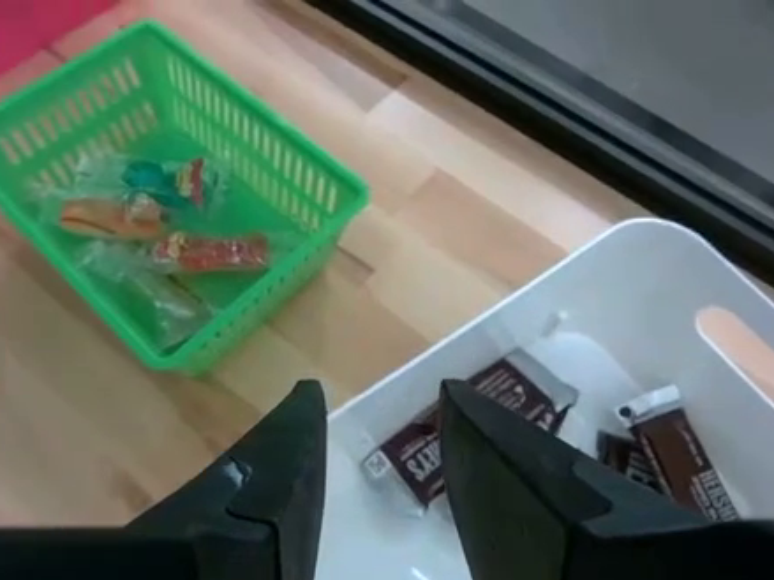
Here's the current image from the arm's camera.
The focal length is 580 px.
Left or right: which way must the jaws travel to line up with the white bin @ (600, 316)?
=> My answer: right.
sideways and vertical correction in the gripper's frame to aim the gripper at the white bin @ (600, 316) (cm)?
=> You'd move 10.4cm right and 3.5cm down.
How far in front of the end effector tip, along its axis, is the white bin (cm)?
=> Around 14.2cm forward.
